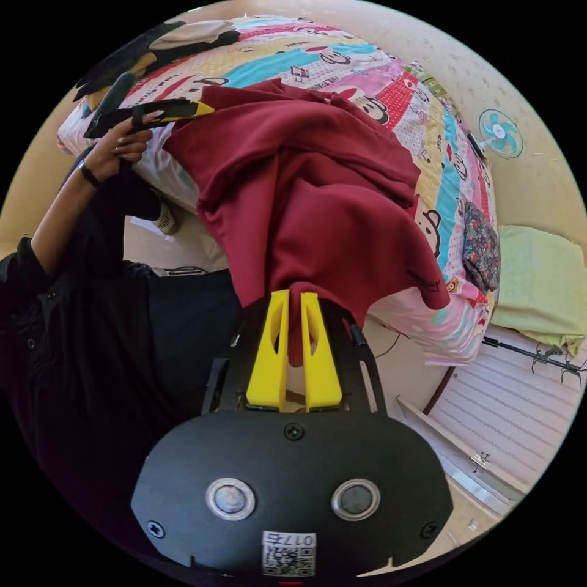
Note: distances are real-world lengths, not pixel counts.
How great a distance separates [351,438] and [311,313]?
0.222 feet

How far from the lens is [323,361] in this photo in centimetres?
7.2

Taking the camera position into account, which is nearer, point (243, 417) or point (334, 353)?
point (243, 417)

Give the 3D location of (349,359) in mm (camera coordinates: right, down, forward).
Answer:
(26, 27, 73)

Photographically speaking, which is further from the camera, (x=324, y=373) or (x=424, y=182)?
(x=424, y=182)

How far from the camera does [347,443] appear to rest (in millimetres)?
40

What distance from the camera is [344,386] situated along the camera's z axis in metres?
0.062

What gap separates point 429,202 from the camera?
0.316 m

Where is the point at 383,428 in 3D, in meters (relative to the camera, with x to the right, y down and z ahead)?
(0.030, 0.043, 0.042)

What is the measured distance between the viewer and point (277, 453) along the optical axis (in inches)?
1.51

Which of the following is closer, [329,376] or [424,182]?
[329,376]

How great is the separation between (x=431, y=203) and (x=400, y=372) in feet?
4.488

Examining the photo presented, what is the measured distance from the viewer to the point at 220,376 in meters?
0.068

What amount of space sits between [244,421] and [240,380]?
0.81 inches

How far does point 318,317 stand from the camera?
0.305 ft

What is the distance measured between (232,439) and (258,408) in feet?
0.060

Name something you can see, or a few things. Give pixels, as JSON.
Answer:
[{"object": "folded green blanket", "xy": [537, 275]}]

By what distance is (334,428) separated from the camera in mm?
44
